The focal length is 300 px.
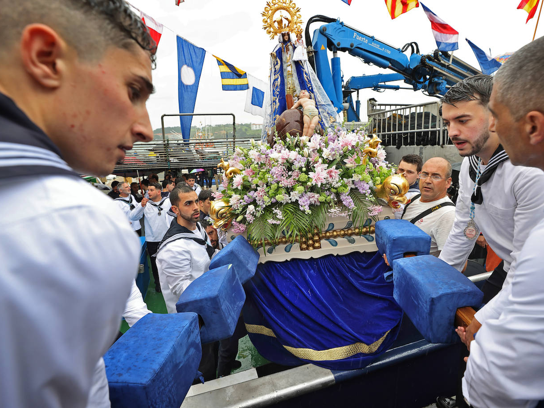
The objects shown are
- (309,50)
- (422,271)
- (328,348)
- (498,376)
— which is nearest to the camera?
(498,376)

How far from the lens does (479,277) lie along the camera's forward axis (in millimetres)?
2329

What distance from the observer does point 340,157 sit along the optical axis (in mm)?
2387

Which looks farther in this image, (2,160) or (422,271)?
(422,271)

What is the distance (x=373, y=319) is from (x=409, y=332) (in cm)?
48

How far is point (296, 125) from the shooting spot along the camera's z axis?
118 inches

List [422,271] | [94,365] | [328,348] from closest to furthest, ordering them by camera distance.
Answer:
1. [94,365]
2. [422,271]
3. [328,348]

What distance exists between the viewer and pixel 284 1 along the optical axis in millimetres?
3359

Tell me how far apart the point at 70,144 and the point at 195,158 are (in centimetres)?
938

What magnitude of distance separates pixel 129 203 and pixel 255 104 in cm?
701

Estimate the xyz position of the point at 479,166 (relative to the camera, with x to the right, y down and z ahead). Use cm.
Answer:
(138, -25, 199)

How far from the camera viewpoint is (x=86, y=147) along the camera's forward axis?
667mm

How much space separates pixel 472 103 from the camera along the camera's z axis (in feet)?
6.15

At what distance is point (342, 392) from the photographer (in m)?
1.98

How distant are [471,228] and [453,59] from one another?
11205mm

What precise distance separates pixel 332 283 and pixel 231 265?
0.86m

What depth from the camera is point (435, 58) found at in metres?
10.2

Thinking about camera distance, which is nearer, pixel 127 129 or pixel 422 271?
pixel 127 129

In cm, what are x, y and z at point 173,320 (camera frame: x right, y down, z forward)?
(-45, 53, 138)

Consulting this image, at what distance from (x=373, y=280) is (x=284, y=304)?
0.73 metres

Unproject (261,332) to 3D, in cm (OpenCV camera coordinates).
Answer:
(-8, 98, 232)

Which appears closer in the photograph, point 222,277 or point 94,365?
point 94,365

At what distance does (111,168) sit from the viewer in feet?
2.49
